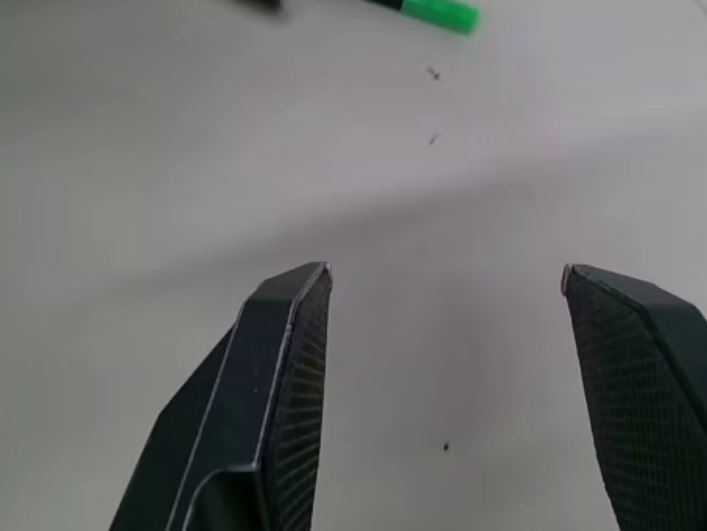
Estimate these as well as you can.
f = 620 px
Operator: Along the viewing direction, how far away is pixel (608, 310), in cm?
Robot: 8.3
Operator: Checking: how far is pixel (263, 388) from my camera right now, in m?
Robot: 0.065
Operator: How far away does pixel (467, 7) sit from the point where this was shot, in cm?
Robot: 27.1
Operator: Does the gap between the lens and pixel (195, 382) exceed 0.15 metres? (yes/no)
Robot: no
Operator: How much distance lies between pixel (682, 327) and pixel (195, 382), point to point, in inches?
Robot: 2.2
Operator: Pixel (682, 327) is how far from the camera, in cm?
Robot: 7.0
